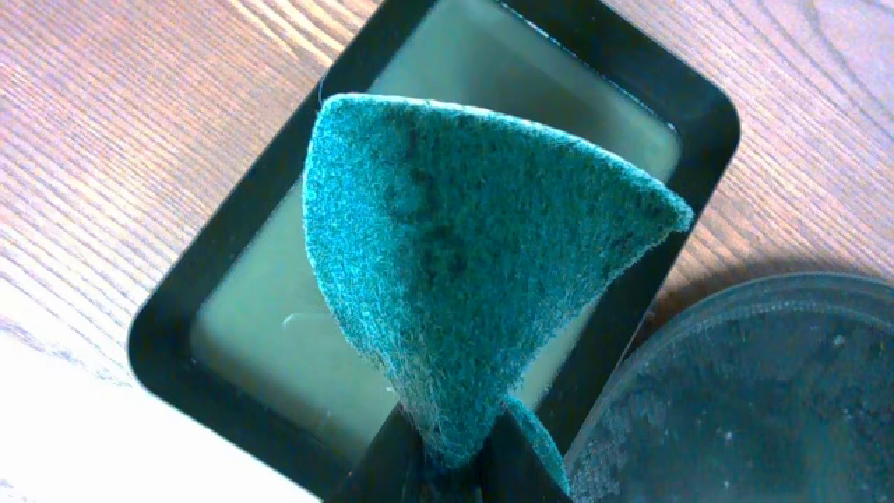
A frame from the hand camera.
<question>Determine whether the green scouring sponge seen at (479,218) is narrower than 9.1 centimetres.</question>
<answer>yes</answer>
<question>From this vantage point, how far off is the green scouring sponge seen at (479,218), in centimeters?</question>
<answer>In camera coordinates, the green scouring sponge seen at (479,218) has a depth of 6.8 centimetres.</answer>
